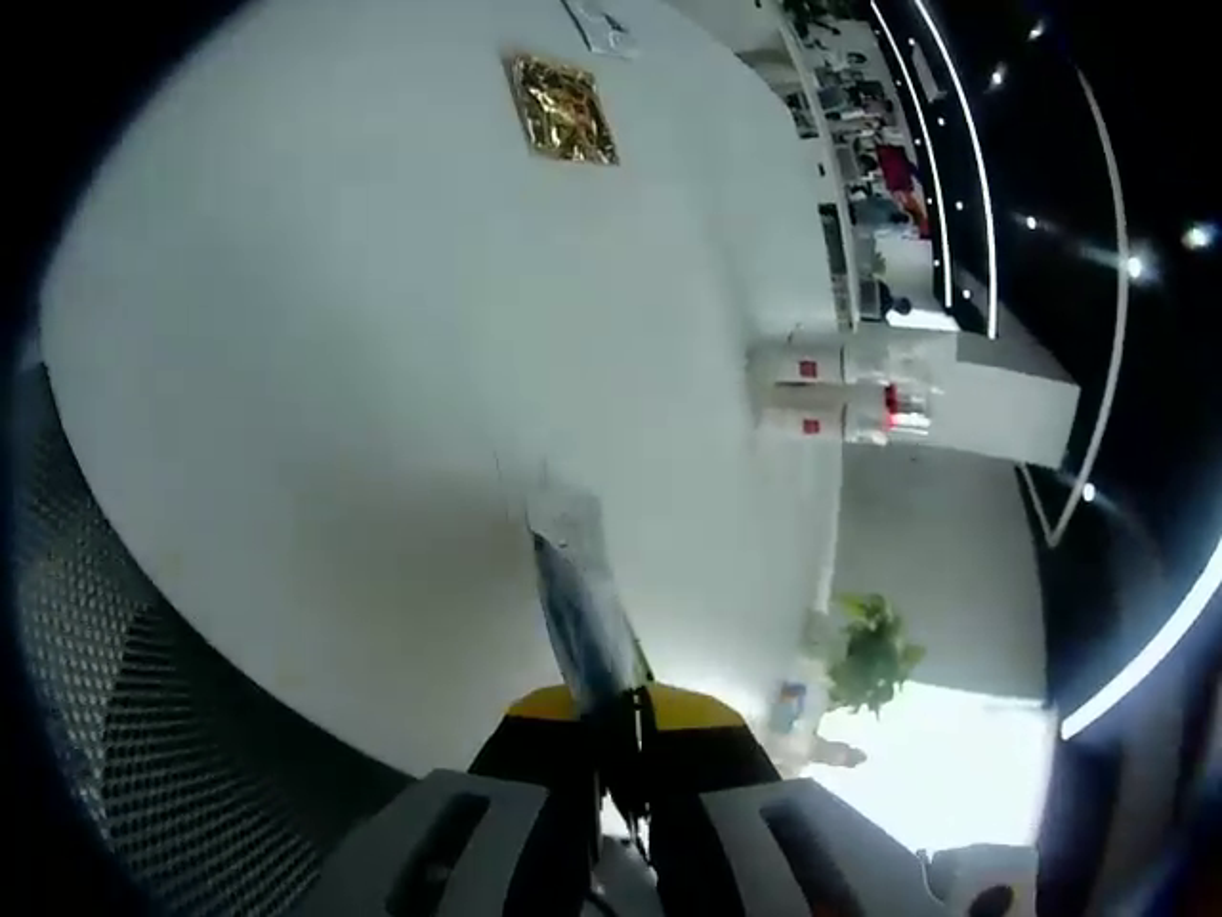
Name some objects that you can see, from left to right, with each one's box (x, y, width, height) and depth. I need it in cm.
- white bottle: [756, 609, 88, 169], 78.3 cm
- white bottle: [760, 384, 132, 61], 30.6 cm
- green potted plant: [829, 594, 97, 120], 89.9 cm

